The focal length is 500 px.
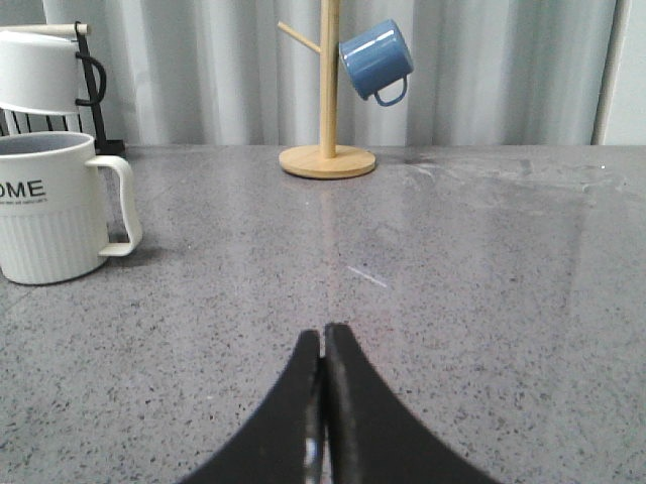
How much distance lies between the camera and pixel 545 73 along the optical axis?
2.407 feet

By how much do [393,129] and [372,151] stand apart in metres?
0.069

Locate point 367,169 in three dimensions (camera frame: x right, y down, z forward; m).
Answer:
(0.060, -0.076, 0.619)

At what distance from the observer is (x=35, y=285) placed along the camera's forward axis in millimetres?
362

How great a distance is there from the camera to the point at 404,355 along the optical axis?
10.99 inches

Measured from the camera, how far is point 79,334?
30.3 centimetres

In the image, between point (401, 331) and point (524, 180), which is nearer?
point (401, 331)

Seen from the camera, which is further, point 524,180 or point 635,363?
point 524,180

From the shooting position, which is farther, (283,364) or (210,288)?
(210,288)

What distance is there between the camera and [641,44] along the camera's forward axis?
68.7cm

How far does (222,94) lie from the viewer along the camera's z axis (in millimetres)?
763

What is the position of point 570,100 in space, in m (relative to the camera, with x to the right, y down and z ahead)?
(0.371, -0.192, 0.741)

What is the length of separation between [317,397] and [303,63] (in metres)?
0.695

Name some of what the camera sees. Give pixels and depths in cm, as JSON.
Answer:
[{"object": "wooden mug tree", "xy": [328, 151], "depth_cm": 63.8}, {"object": "blue mug", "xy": [375, 61], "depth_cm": 54.7}]

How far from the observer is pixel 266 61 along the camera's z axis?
2.443 feet

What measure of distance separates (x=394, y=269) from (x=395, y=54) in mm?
281

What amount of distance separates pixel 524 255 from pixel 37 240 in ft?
1.185

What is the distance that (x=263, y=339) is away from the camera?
295 mm
